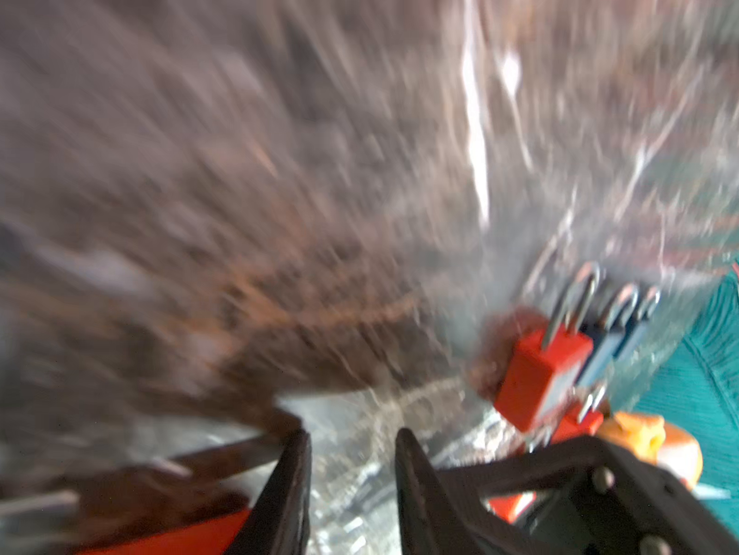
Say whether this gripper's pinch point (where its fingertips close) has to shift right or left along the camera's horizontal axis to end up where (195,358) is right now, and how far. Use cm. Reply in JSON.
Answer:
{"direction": "left", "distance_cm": 3.1}

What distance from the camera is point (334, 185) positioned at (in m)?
0.07

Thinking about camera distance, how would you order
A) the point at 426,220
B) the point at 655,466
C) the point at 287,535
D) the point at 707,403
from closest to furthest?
1. the point at 287,535
2. the point at 426,220
3. the point at 655,466
4. the point at 707,403

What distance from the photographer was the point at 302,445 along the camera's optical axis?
8.6 centimetres

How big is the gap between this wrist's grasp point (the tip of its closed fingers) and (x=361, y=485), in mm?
52

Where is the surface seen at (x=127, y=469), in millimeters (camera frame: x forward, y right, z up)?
(67, -54, -40)

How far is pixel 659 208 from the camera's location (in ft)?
0.68

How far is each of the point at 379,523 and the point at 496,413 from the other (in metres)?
0.09

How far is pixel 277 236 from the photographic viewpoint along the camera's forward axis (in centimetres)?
6.4

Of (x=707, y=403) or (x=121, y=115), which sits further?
(x=707, y=403)

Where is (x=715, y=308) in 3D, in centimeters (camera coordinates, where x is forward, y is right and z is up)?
(62.9, 64.7, -5.3)

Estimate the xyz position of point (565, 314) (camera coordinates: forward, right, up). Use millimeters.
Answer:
(184, 110, -19)

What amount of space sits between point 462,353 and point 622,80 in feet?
0.36

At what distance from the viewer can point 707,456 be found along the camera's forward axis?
2.081ft

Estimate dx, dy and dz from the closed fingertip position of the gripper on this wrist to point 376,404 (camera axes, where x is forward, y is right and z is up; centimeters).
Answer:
(1.9, 0.9, 0.5)

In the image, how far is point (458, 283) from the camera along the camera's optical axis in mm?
111

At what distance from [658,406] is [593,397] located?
529mm

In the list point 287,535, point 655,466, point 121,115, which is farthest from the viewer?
point 655,466

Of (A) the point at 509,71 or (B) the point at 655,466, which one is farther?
(B) the point at 655,466

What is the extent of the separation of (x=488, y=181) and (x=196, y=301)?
3.36 inches

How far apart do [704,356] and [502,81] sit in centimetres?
83.8

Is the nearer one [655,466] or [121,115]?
[121,115]

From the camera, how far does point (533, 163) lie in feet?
0.35

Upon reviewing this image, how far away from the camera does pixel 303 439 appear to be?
8.8 centimetres

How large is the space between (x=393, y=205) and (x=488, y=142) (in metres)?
0.04

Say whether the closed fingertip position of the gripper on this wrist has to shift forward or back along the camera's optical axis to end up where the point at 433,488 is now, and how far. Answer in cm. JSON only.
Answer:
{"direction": "back", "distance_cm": 2.4}

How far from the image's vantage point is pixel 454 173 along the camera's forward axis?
8.7 centimetres
